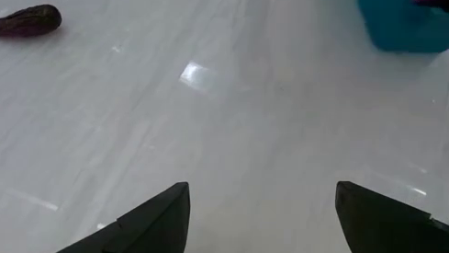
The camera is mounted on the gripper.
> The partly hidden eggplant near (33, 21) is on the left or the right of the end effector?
left
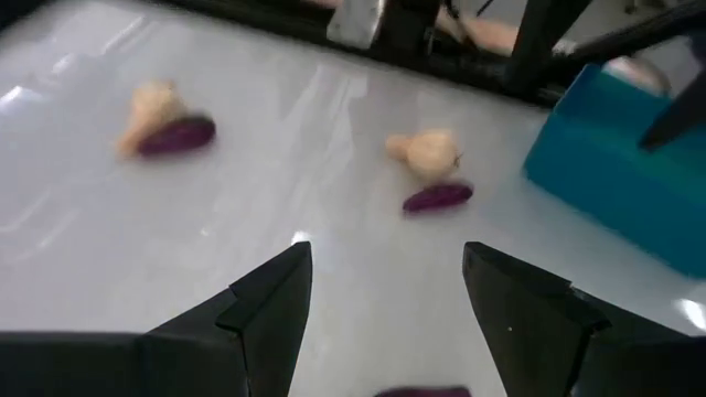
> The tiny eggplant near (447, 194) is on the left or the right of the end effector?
right
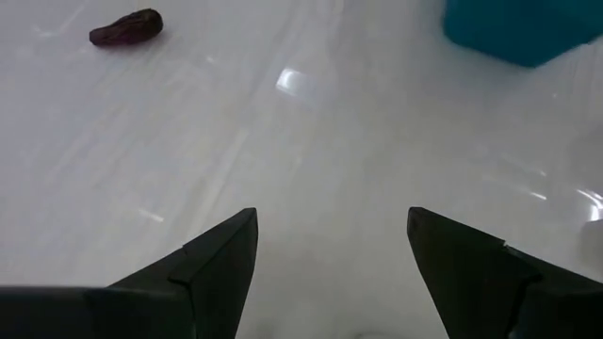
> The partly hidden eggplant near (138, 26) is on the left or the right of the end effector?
left
